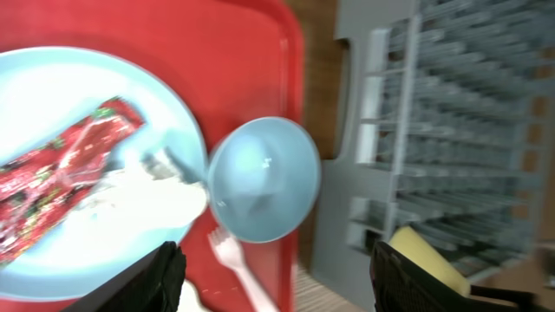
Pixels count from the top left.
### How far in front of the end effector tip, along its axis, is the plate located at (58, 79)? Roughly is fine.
Approximately 14cm.

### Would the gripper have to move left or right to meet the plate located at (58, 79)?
Left.

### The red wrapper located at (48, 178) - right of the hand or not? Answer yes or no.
No.

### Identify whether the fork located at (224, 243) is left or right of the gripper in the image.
Left.

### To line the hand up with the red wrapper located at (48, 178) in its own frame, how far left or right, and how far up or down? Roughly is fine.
Left: 16cm and down: 3cm.

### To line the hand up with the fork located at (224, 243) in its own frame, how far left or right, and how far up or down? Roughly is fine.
Left: 6cm and down: 14cm.

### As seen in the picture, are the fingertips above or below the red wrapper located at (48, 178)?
Below.

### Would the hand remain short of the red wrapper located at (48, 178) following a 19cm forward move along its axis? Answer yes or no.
No.

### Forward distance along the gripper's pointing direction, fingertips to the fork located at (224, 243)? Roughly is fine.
Approximately 15cm.

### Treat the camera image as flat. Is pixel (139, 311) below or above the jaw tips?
Below.

